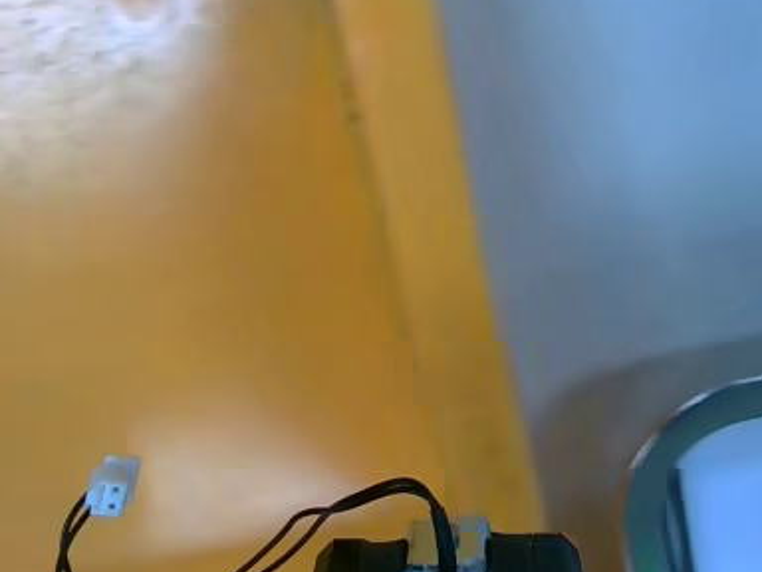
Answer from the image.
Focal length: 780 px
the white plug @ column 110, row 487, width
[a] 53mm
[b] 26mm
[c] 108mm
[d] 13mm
[d]
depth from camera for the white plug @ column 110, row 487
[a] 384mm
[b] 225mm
[b]
